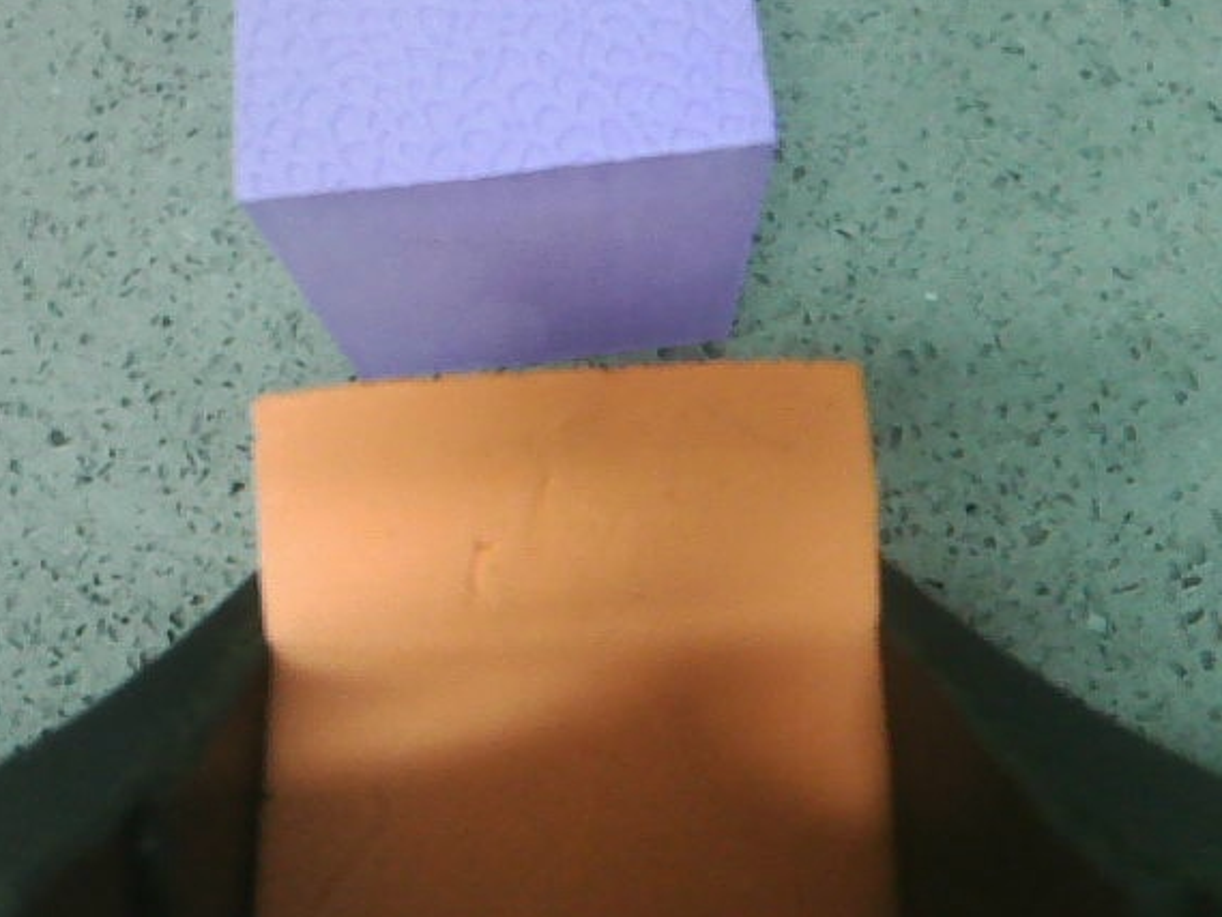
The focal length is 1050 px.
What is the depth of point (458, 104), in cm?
11.9
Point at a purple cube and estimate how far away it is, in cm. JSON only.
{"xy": [507, 127], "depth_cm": 11.7}
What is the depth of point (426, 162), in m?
0.116
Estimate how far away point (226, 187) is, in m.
0.186
